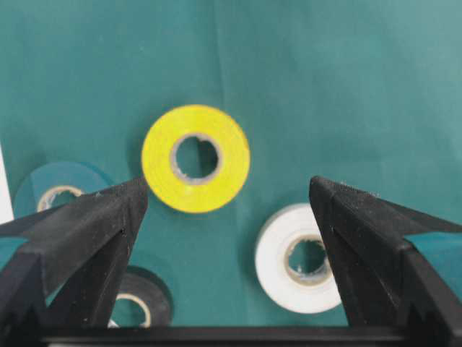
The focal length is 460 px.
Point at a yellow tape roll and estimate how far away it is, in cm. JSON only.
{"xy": [195, 195], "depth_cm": 32.1}
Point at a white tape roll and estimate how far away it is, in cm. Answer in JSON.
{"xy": [302, 293], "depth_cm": 32.9}
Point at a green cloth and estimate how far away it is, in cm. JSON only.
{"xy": [342, 90], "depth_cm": 33.7}
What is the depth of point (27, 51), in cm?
33.1
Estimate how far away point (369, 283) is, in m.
0.13
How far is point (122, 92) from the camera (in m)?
0.33
